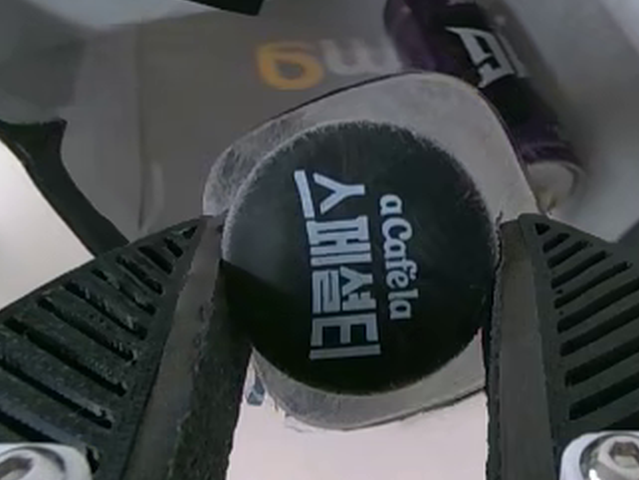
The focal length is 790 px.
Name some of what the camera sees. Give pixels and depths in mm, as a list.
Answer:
- cap (361, 251): 106 mm

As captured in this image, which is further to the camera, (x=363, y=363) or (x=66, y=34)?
(x=66, y=34)

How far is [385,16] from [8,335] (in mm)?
372

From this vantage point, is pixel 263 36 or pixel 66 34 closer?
pixel 66 34

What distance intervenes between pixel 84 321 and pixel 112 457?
2.5 cm

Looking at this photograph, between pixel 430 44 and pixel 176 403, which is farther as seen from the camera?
pixel 430 44

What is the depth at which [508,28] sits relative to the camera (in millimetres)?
396

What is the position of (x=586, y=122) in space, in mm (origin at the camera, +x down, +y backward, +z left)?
(-55, -356, -126)

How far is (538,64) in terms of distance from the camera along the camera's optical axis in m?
0.381

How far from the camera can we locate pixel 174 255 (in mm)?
112

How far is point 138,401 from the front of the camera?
8.5 cm

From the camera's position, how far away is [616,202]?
335 mm

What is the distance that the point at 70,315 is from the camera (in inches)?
3.92

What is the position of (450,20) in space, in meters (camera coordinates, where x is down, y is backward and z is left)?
(-0.113, -0.392, -0.067)

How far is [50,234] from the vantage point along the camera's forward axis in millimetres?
523

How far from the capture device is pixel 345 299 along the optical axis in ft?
0.353

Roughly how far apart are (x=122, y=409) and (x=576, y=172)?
0.291 meters
